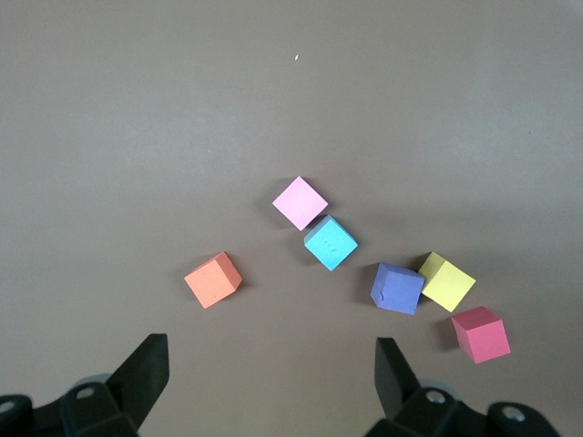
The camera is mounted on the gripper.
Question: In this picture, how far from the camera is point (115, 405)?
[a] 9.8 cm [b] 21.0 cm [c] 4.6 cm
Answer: [a] 9.8 cm

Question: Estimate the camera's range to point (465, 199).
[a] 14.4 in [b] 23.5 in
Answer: [b] 23.5 in

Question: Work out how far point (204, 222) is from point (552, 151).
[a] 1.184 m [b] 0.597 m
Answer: [b] 0.597 m

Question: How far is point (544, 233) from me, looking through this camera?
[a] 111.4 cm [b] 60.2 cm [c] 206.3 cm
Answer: [b] 60.2 cm

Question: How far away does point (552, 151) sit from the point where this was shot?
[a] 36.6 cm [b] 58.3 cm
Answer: [b] 58.3 cm

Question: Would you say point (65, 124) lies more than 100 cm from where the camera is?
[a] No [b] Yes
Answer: [a] No

